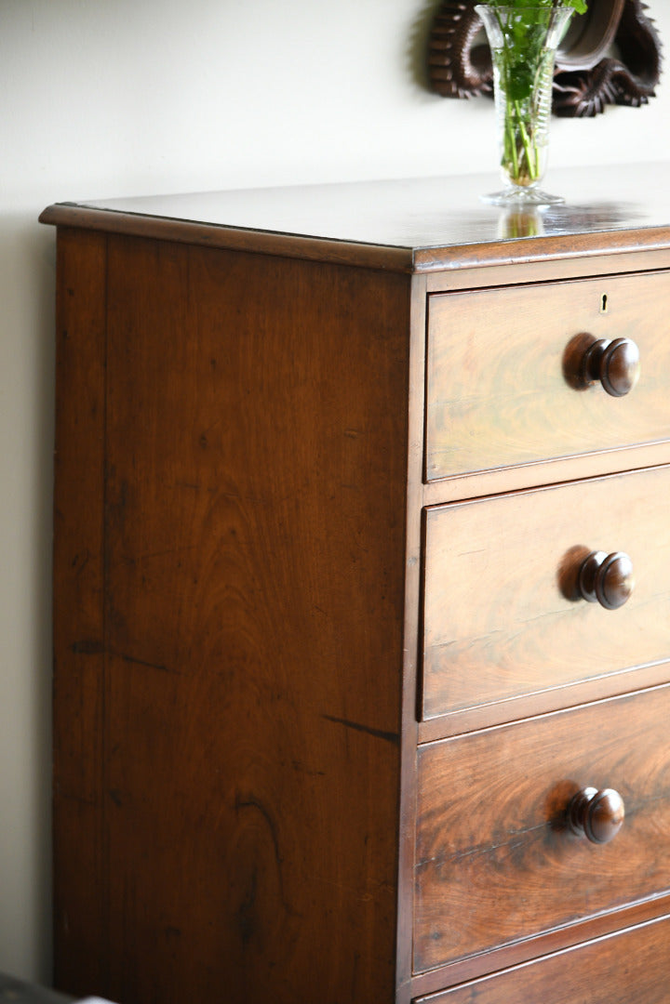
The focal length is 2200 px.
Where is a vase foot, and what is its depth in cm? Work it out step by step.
Location: (522, 197)
Opposite edges: (480, 197), (565, 200)
Apparent span = √((565 − 480)² + (200 − 197)²) = 85 px
Physical span ≈ 8.2 cm
Depth = focal length × physical span / apparent span = 2200 × 8.2 / 85 = 212.2 cm
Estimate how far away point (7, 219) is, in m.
2.126
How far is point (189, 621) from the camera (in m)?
2.021
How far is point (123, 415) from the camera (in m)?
2.062
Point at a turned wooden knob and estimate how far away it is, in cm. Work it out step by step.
Location: (611, 365)
Opposite edges: (582, 356), (639, 374)
Apparent span = √((639 − 582)² + (374 − 356)²) = 60 px
Physical span ≈ 5.2 cm
Depth = focal length × physical span / apparent span = 2200 × 5.2 / 60 = 190.7 cm
